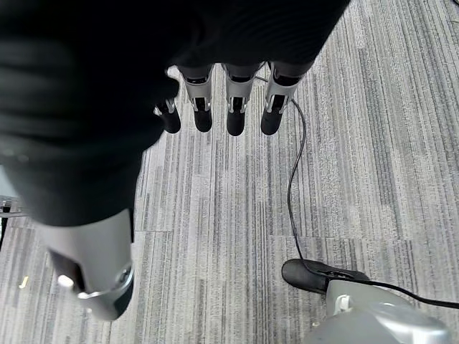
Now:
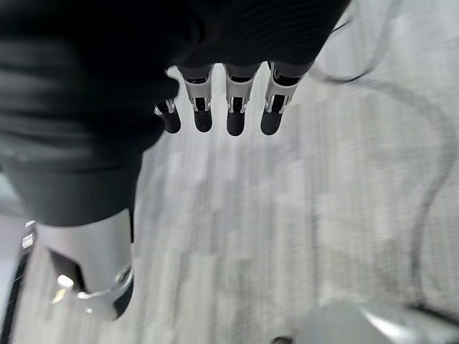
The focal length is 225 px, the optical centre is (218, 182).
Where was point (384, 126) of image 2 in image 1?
hidden
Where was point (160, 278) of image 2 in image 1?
hidden
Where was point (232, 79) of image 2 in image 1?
on the gripper
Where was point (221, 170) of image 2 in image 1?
[158, 159]
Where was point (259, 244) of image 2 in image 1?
[187, 218]
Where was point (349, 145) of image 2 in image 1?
[252, 128]
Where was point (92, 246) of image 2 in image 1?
on the gripper
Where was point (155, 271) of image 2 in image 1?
hidden
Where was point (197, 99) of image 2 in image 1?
on the gripper
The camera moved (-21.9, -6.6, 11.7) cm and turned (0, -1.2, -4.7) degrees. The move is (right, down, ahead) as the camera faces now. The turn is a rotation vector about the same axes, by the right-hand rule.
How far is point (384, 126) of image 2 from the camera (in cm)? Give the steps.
Same point in image 1: hidden, so can't triangulate
Depth ≈ 59.9 cm
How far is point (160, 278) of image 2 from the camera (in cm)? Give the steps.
Same point in image 1: hidden, so can't triangulate
Depth ≈ 77.5 cm
